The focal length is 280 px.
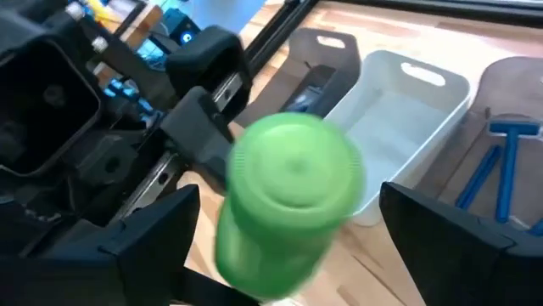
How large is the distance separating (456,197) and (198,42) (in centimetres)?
30.7

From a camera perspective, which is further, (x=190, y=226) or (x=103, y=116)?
(x=103, y=116)

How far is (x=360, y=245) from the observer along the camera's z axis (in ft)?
1.104

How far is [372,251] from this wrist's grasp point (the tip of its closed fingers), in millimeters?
262

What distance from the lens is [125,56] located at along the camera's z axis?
17.64 inches

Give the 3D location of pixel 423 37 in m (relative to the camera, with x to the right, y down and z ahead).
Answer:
(0.237, -0.175, 0.421)

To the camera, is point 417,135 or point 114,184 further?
point 417,135

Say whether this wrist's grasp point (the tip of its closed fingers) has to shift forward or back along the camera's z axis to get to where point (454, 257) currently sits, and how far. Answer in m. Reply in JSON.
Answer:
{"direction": "back", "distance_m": 0.032}

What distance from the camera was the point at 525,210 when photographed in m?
0.267

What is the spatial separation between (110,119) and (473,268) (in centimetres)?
14.2

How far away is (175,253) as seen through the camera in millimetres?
87

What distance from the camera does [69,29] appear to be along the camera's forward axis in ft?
0.318

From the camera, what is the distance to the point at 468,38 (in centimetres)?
38.1

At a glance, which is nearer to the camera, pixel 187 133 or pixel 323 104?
pixel 187 133

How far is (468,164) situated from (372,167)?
10.6 centimetres

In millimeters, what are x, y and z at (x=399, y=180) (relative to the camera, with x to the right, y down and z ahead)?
(129, 28, 275)

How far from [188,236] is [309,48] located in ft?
1.463

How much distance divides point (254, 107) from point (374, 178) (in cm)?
23.6

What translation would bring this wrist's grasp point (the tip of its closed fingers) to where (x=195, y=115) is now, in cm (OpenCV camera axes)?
(-4.4, -3.5, 1.5)

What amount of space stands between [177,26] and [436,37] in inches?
81.99

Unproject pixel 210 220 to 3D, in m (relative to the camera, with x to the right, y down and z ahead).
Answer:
(-0.104, 0.121, 0.488)

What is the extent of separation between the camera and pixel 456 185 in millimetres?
307

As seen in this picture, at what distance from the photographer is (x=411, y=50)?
42.4 centimetres

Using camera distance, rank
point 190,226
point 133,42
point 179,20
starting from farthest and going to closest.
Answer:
point 179,20, point 133,42, point 190,226

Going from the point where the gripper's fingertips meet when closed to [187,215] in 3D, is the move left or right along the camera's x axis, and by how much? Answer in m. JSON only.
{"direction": "left", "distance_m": 0.039}

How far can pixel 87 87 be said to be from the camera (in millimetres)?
109

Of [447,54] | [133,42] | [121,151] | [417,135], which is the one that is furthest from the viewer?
[133,42]
